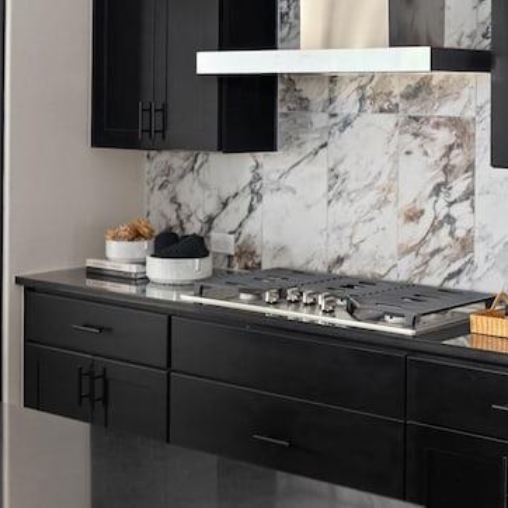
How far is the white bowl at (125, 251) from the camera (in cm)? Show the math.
Edges: (104, 251), (151, 251)
True size ≈ 16.3 cm
Size in the image = 151 − 104 = 47 px
Focal length ≈ 1300 px
Distance = focal length × true size / size in the image = 1300 × 16.3 / 47 = 450.9 cm
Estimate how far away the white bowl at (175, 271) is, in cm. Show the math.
Edges: (145, 270), (212, 270)
True size ≈ 22.4 cm
Size in the image = 212 − 145 = 67 px
Distance = focal length × true size / size in the image = 1300 × 22.4 / 67 = 434.6 cm
